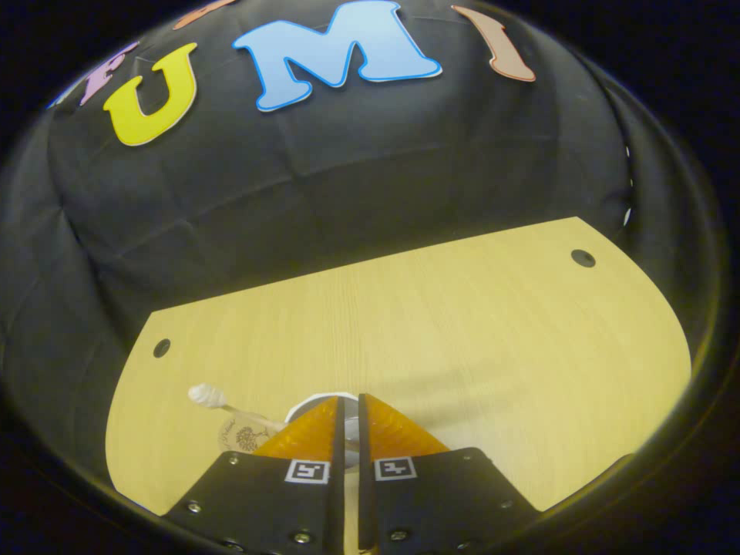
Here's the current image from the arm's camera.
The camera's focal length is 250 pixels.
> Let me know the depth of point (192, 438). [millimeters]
210
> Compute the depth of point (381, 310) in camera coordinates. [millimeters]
366
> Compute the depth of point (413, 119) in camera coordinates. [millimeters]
367
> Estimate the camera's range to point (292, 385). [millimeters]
283
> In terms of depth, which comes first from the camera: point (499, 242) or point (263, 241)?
point (499, 242)
